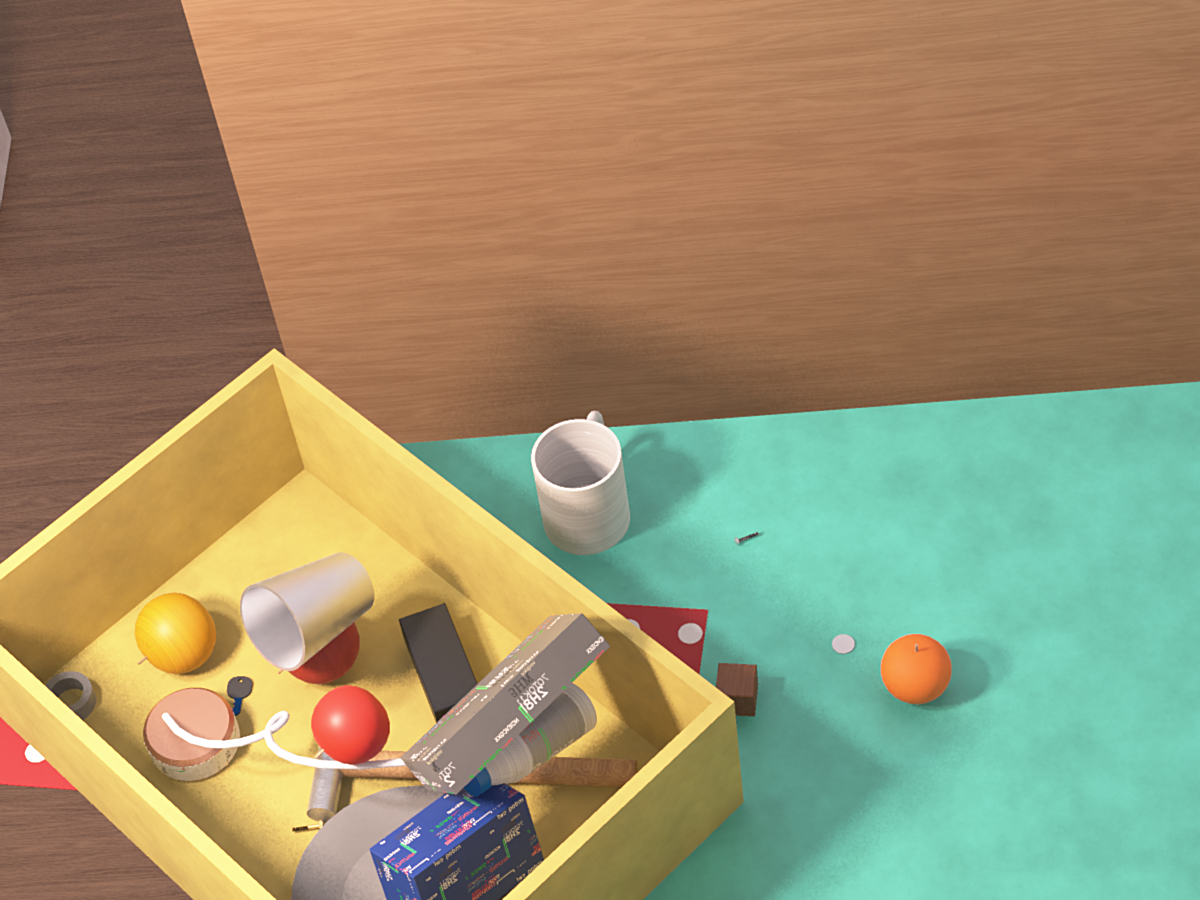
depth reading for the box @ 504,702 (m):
2.18
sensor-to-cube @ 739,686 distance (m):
2.37
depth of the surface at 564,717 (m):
2.28
